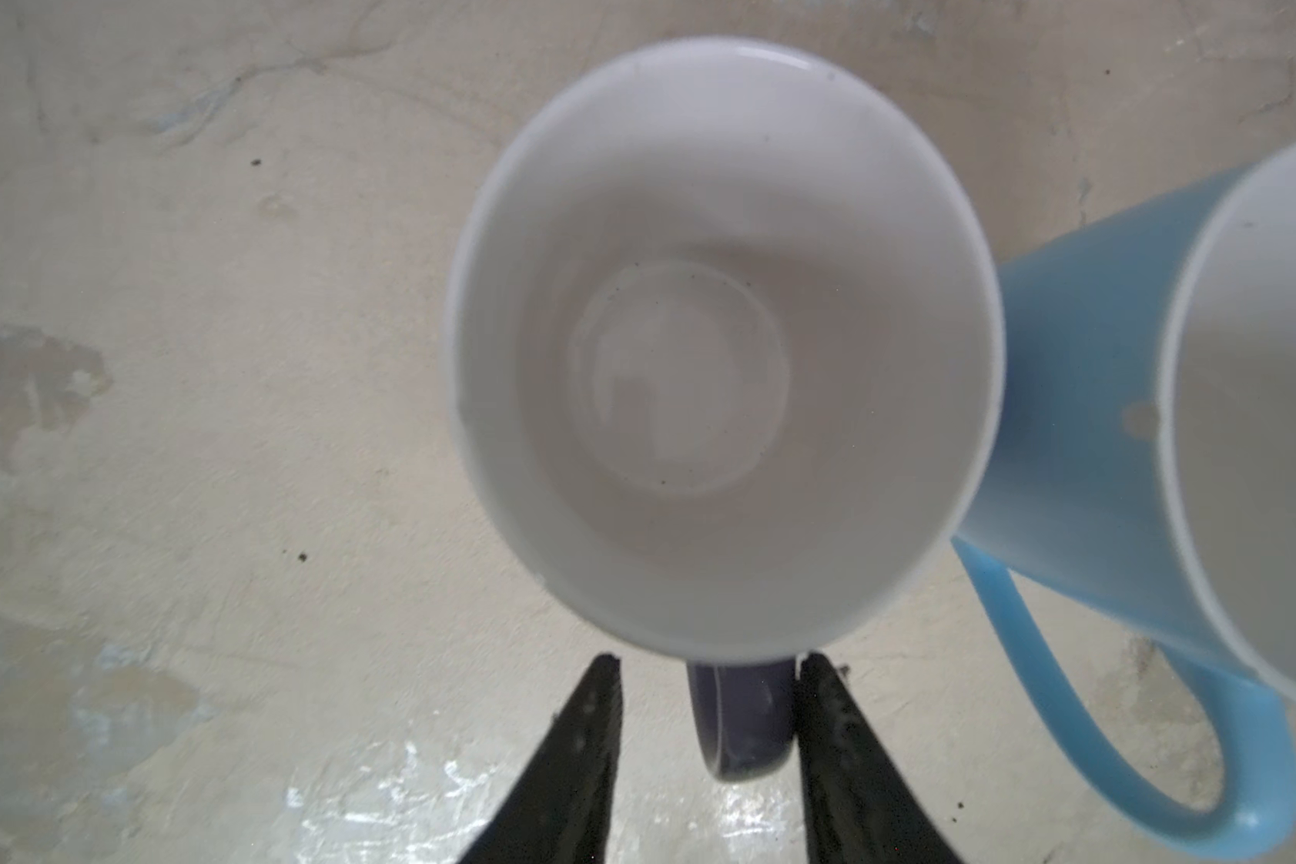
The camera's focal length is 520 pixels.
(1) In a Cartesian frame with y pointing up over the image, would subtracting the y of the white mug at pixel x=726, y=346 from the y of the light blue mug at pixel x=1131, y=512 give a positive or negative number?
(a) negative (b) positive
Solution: (a) negative
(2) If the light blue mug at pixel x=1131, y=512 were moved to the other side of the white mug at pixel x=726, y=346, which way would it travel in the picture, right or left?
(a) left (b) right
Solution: (a) left
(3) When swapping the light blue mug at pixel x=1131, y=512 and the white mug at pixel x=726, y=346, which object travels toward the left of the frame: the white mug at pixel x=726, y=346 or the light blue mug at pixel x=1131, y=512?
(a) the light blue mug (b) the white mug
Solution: (a) the light blue mug
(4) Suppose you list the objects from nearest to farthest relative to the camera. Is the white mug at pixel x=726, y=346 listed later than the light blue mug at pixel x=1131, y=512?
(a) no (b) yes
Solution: (b) yes
